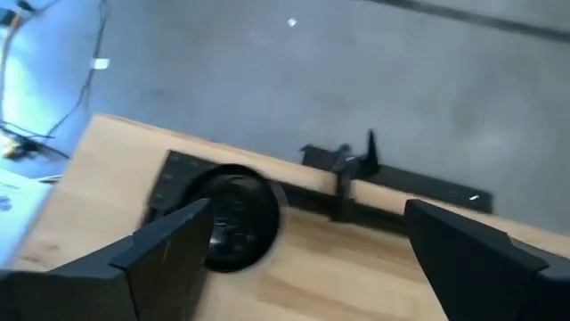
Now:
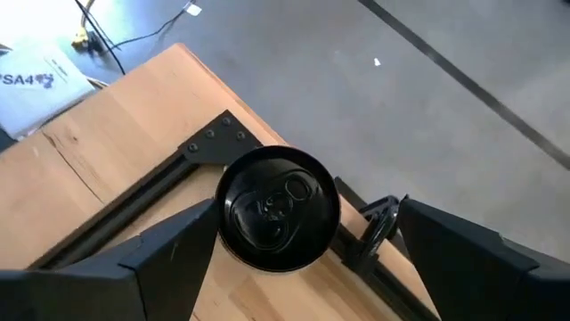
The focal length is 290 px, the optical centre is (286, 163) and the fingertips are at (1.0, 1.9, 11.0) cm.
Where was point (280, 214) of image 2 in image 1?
[233, 221]
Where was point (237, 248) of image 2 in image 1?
[222, 265]
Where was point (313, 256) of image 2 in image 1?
[273, 234]
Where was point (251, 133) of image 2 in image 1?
[200, 158]
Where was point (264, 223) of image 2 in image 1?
[227, 232]
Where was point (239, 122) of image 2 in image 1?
[185, 154]
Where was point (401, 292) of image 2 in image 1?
[389, 217]
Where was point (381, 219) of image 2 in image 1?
[343, 169]
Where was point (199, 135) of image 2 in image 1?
[158, 184]
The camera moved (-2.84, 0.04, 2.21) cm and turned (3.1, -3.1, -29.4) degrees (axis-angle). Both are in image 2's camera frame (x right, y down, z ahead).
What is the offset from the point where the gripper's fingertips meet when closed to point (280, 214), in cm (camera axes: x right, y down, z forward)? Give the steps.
Same point in image 1: (233, 221)
Lens distortion: small
With the camera's turn undone = (233, 221) rotated by (-3.1, 3.1, 29.4) degrees = (223, 206)
Disparity in x = 223 - 280 = -57 px
Pixels from centre = 223 - 286 = -63 px
Depth = (focal length * move right - pixels from centre * move ahead) / disparity = (290 * (-2.84) - (-63) * 2.21) / (-57) = (-823.6 - (-139.23)) / (-57) = -684.37 / (-57) = 12.0 cm
Right of the camera = (x - centre x) * depth / focal length = (280 - 286) * 12.0 / 290 = -0.2 cm
Down from the camera = (y - centre y) * depth / focal length = (214 - 163) * 12.0 / 290 = 2.1 cm
Offset = (right, down, depth) - fingertips = (-0.2, 2.1, 12.0) - (1.0, 1.9, 11.0) = (-1.2, 0.2, 1.0) cm
Would closing now pinch that exact spot? maybe
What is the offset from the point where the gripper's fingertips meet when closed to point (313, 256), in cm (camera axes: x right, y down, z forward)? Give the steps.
Same point in image 1: (273, 234)
Lens distortion: small
With the camera's turn undone = (273, 234) rotated by (-3.1, 3.1, 29.4) degrees = (251, 238)
Disparity in x = 251 - 313 = -62 px
Pixels from centre = 251 - 286 = -35 px
Depth = (focal length * move right - pixels from centre * move ahead) / disparity = (290 * (-2.84) - (-35) * 2.21) / (-62) = (-823.6 - (-77.35)) / (-62) = -746.25 / (-62) = 12.0 cm
Right of the camera = (x - centre x) * depth / focal length = (313 - 286) * 12.0 / 290 = 1.1 cm
Down from the camera = (y - centre y) * depth / focal length = (256 - 163) * 12.0 / 290 = 3.8 cm
Offset = (right, down, depth) - fingertips = (1.1, 3.8, 12.0) - (1.0, 1.9, 11.0) = (0.1, 1.9, 1.0) cm
Would closing now pinch that exact spot? no
